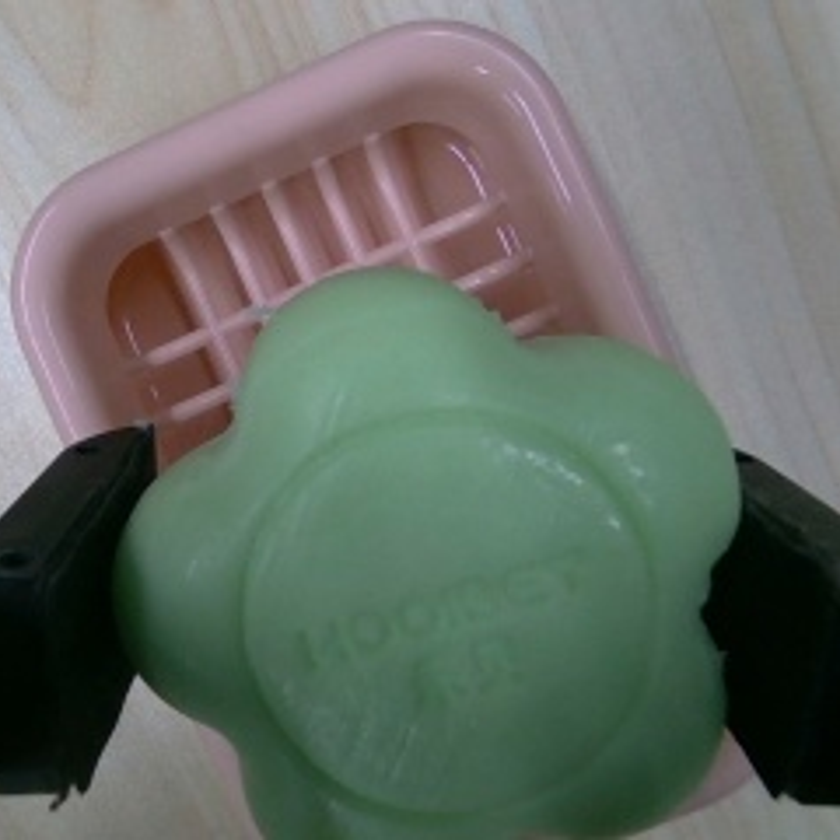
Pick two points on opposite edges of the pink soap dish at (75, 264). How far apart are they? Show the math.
Physical size: about 8.3 cm
Edges: (13, 299), (592, 179)
Size in the image = sqrt((592 - 13)^2 + (299 - 179)^2) = 591 px
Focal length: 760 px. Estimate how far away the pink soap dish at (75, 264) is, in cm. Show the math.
Distance = focal length * physical size / size in the image = 760 * 8.3 / 591 = 10.7 cm
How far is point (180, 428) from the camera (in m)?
0.12
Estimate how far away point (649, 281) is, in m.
0.14
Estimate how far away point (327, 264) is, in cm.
12.3
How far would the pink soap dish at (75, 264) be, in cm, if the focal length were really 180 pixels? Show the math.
Distance = focal length * physical size / size in the image = 180 * 8.3 / 591 = 2.5 cm
